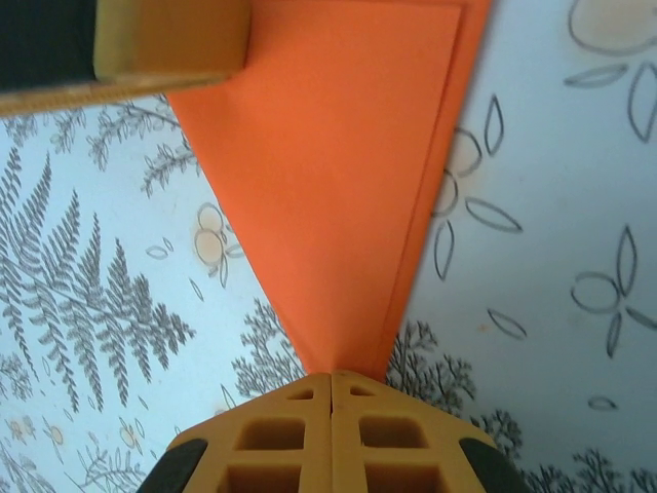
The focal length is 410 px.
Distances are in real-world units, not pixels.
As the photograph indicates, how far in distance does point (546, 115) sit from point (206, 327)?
96 millimetres

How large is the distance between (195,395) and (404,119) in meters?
0.101

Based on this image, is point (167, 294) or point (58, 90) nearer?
point (58, 90)

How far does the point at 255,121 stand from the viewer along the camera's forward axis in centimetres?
9.1

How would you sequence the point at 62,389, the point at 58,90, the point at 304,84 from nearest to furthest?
the point at 58,90 → the point at 304,84 → the point at 62,389

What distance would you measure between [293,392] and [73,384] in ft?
0.419

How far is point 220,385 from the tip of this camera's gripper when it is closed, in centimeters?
4.0

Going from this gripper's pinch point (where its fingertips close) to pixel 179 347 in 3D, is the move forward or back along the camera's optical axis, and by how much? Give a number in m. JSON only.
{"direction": "forward", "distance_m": 0.029}

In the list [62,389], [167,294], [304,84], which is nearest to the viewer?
[304,84]

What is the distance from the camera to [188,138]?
104 mm

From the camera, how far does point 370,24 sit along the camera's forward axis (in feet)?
0.240

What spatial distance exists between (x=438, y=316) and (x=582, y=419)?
3.0 centimetres

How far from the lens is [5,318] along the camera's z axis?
0.182 m

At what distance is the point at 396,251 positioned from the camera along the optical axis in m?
0.079

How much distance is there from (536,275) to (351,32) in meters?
0.055

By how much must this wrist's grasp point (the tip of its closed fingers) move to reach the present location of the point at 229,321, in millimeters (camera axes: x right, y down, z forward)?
(-28, -14, 16)

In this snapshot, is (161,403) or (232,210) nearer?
(232,210)

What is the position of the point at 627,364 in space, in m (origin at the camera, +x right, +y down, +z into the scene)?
(0.048, 0.019, 0.065)

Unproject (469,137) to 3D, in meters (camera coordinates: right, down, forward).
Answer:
(0.025, -0.019, 0.071)

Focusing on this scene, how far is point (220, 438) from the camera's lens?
0.213 ft

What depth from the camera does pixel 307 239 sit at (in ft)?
0.292

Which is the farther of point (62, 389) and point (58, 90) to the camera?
point (62, 389)

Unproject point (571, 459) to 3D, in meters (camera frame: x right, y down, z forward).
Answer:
(0.044, 0.039, 0.072)

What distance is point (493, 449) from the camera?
61 millimetres

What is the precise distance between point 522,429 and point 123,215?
119 mm

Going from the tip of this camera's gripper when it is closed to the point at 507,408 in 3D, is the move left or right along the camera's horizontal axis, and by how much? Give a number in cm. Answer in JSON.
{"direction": "right", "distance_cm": 3.3}

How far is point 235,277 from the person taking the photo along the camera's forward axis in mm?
105
